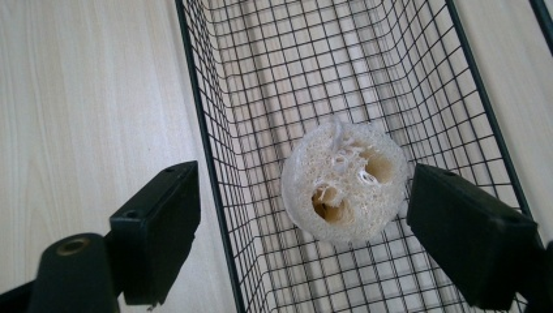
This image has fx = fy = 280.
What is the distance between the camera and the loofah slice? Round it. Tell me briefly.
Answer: Around 0.14 metres.
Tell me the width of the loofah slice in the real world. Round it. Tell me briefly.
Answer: 0.06 metres or so.
